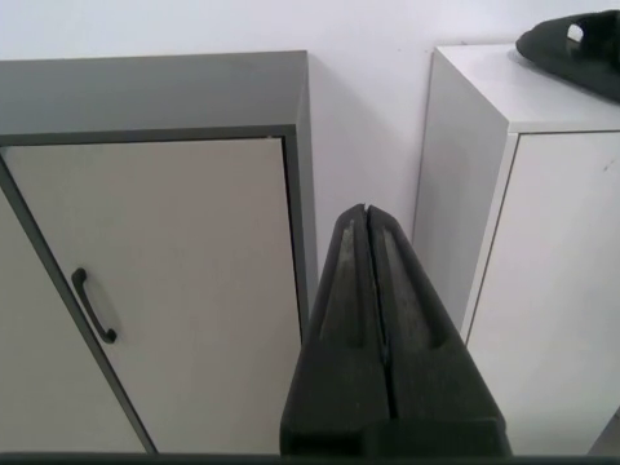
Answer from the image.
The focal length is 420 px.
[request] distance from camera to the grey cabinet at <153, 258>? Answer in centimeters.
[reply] 41.1 cm
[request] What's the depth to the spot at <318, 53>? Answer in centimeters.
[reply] 55.0 cm
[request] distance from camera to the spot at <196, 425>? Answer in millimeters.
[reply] 595 mm
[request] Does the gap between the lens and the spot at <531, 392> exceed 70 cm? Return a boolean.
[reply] False
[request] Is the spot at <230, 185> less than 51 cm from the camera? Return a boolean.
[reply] True
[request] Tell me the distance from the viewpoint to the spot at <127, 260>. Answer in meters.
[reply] 0.415 m
